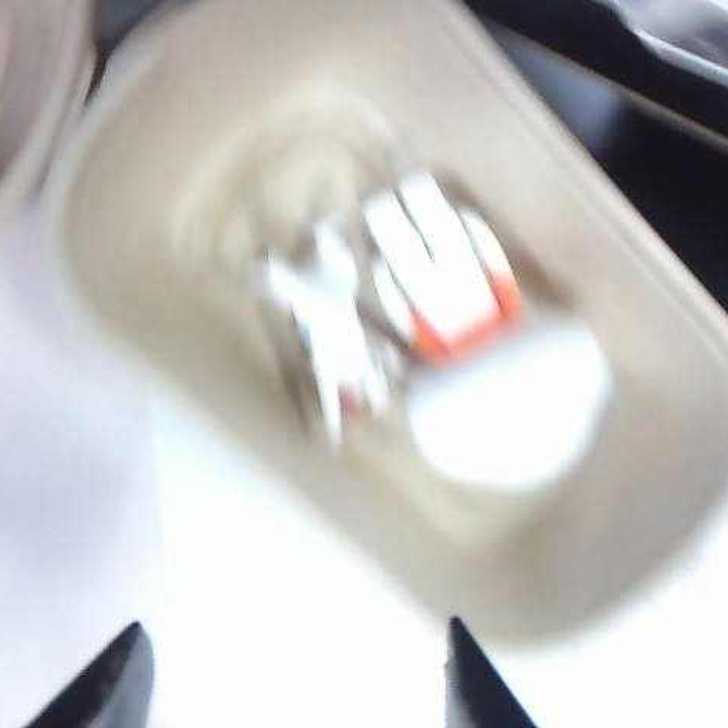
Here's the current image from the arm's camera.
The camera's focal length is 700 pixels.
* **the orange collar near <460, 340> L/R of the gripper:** right
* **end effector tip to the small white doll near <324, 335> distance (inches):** 4
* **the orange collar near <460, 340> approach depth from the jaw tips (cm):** 11
